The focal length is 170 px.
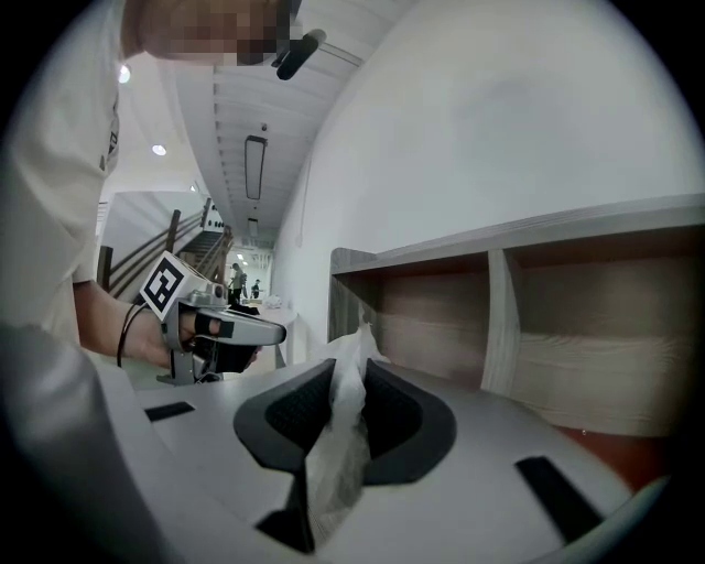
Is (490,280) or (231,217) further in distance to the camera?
(231,217)

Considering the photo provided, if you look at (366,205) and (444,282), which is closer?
(444,282)

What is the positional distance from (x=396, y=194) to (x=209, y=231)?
658.8 centimetres

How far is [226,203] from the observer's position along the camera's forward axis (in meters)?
2.523

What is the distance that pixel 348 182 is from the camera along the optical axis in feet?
2.101

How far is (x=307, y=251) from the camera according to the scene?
1.094 meters

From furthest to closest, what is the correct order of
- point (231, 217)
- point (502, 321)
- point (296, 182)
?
point (231, 217) → point (296, 182) → point (502, 321)

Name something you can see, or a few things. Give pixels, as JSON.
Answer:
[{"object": "crinkly plastic pack", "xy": [336, 442]}]

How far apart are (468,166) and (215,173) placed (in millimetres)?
2875

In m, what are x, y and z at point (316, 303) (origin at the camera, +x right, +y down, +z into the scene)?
(-0.197, 0.123, 0.864)

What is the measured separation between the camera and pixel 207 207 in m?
4.465

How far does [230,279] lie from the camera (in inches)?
166.87

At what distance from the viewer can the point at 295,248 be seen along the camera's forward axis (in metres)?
1.495

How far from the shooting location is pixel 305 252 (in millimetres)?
1158

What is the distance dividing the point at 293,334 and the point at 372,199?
1.275 m

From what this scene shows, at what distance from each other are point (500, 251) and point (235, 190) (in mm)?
3421

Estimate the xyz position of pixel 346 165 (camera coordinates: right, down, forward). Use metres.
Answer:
(-0.034, -0.530, 0.678)

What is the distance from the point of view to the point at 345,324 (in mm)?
378
